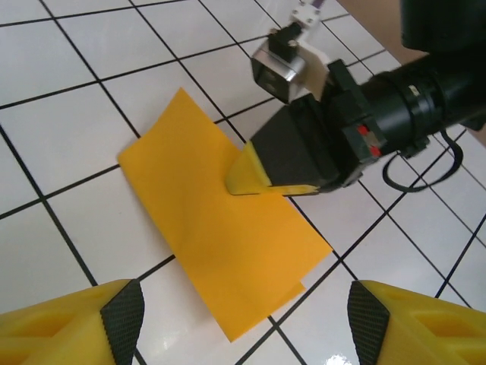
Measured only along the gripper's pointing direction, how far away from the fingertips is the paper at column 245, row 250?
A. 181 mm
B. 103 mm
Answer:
B
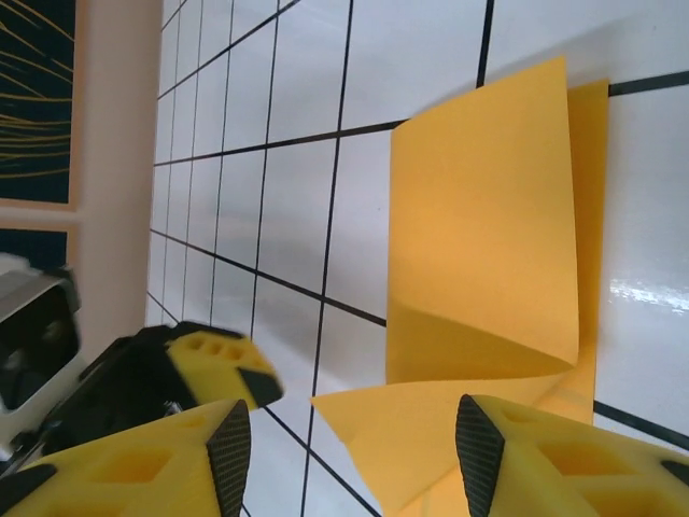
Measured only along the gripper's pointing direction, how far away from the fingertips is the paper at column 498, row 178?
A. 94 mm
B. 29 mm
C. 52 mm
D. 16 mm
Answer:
A
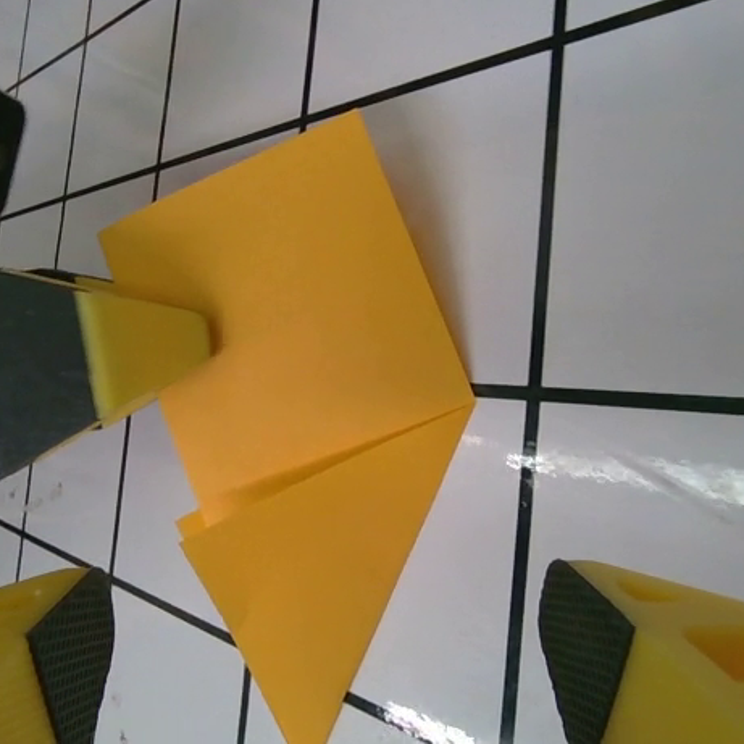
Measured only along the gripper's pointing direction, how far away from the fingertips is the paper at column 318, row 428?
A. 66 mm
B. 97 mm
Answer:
B
